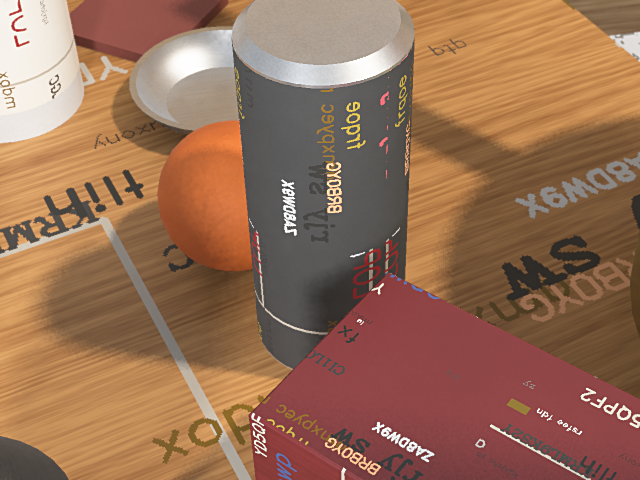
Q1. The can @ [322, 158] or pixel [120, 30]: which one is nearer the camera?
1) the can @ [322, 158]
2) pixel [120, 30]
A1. 1)

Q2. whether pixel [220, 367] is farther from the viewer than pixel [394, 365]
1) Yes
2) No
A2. 1)

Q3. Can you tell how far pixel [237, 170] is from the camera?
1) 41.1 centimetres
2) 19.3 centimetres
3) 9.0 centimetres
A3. 1)

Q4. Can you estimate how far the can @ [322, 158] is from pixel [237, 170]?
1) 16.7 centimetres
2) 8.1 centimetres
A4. 2)

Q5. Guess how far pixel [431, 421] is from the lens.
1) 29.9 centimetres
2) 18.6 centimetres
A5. 1)

